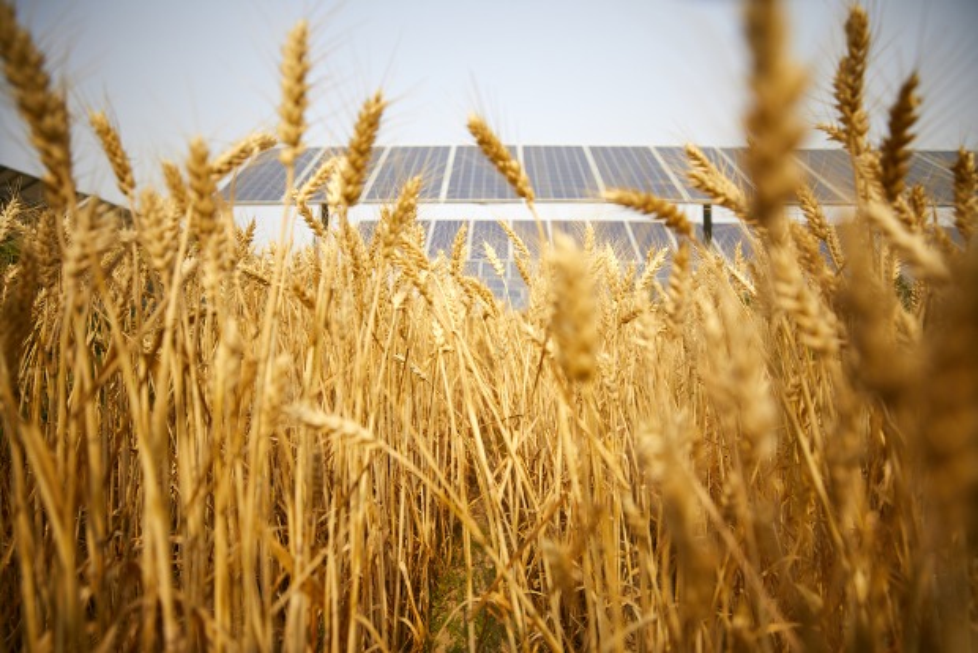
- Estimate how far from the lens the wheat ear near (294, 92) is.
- The camera is 316 millimetres from the wheat ear near (294, 92).
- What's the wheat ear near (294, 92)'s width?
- The wheat ear near (294, 92): about 14 millimetres.
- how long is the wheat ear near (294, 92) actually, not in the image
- Around 85 millimetres, longest side.
